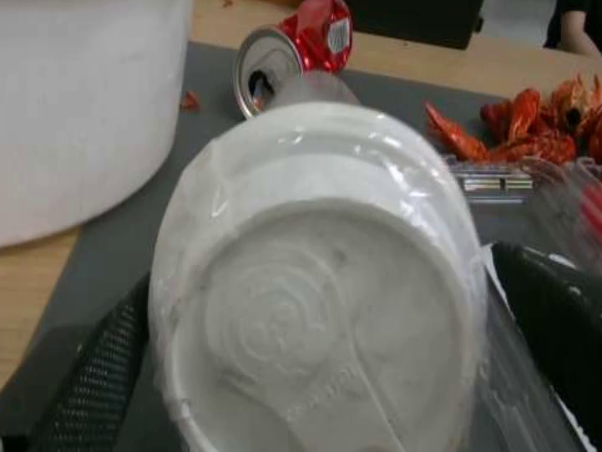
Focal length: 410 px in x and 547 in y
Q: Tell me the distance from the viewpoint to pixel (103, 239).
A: 0.21 meters
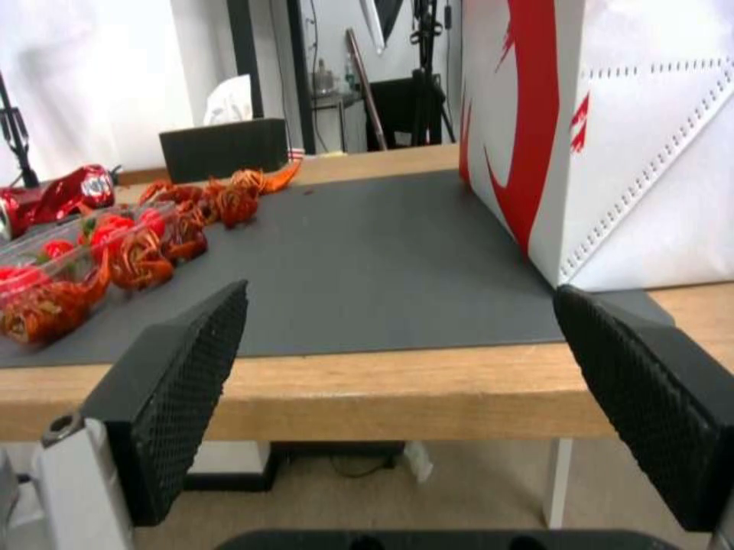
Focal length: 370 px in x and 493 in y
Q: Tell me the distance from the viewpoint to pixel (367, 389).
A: 0.17 meters
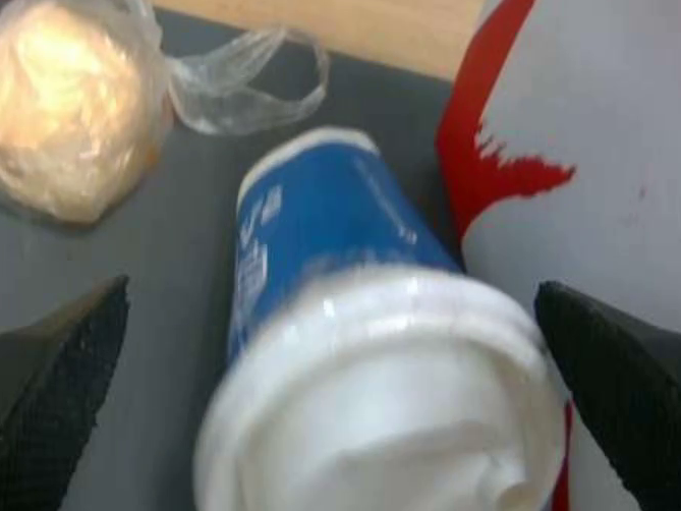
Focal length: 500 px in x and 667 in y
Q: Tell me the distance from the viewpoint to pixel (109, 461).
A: 0.15 meters
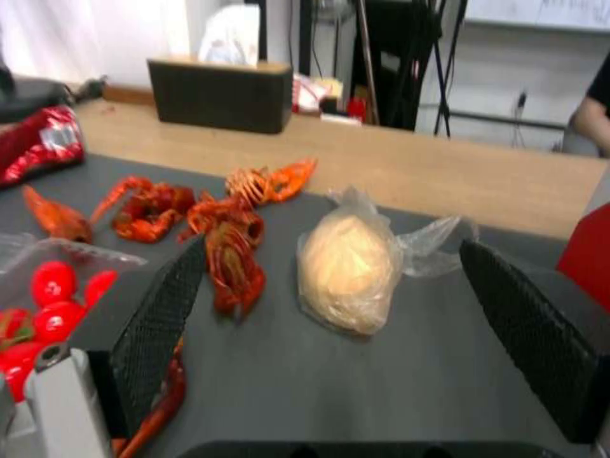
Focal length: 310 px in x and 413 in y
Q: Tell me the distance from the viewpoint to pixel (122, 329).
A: 0.08 meters
